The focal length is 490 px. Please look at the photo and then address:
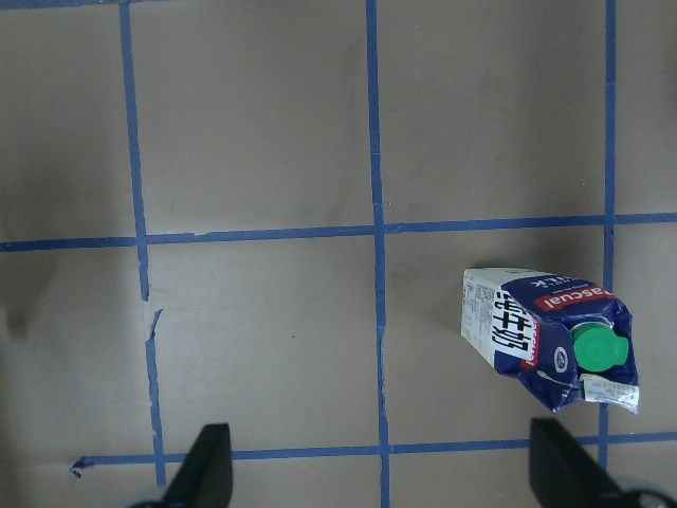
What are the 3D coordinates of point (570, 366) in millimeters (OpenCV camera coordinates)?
(149, 77, 323)

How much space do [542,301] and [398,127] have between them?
23.1 cm

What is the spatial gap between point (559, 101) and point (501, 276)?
202 mm

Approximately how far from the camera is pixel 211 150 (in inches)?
19.49

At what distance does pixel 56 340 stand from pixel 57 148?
20.0cm

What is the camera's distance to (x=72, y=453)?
53.1 centimetres

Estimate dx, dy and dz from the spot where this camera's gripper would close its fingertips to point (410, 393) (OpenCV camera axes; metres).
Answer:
(0.060, 0.093, 0.366)

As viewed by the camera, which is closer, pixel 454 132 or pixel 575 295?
pixel 575 295

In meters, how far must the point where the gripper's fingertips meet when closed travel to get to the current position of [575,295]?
0.243

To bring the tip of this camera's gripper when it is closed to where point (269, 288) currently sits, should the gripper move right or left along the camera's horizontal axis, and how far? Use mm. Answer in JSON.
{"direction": "left", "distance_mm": 90}

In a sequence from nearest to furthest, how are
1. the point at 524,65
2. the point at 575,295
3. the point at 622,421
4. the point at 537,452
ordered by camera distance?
the point at 537,452
the point at 575,295
the point at 524,65
the point at 622,421

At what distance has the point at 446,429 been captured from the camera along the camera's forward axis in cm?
53.0

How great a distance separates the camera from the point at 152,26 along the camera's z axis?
481mm

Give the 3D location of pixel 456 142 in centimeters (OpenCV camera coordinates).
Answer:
(11.3, -11.0, 49.5)

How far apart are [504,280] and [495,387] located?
169mm

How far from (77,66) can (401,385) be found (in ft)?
1.526

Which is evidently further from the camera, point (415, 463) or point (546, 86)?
point (415, 463)

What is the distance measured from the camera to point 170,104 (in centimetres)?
48.9

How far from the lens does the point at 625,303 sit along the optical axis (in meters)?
0.516

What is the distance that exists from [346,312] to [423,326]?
8.3cm

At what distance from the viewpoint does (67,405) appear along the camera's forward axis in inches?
20.67

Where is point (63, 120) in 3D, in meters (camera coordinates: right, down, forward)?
(-0.283, -0.131, 0.491)

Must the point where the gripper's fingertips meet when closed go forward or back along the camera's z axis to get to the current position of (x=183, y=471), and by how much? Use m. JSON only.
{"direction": "back", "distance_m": 0.043}

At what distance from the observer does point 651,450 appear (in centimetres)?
53.4

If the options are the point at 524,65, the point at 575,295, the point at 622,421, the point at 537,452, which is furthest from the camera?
the point at 622,421

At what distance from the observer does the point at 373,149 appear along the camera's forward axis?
496mm

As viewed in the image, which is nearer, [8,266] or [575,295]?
[575,295]
